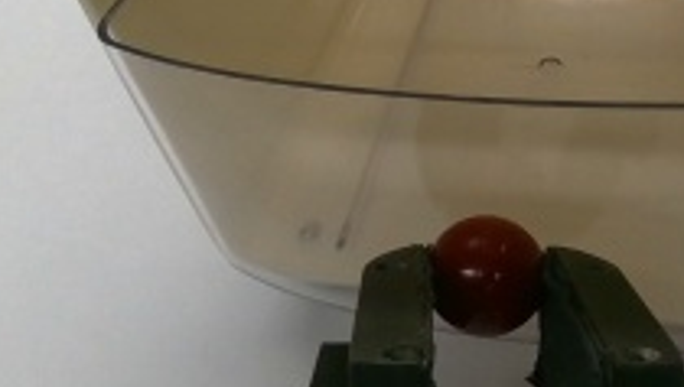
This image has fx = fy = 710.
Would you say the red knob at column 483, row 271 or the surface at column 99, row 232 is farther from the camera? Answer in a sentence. As for the red knob at column 483, row 271 and the surface at column 99, row 232, the farther away is the surface at column 99, row 232.
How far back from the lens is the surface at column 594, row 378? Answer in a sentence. Seen from the camera, the surface at column 594, row 378 lies at a depth of 7.1 cm.
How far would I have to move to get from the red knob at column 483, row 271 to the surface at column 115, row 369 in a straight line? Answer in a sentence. From the red knob at column 483, row 271 to the surface at column 115, row 369 it is 11.3 cm.
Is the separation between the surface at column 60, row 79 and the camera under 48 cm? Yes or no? Yes
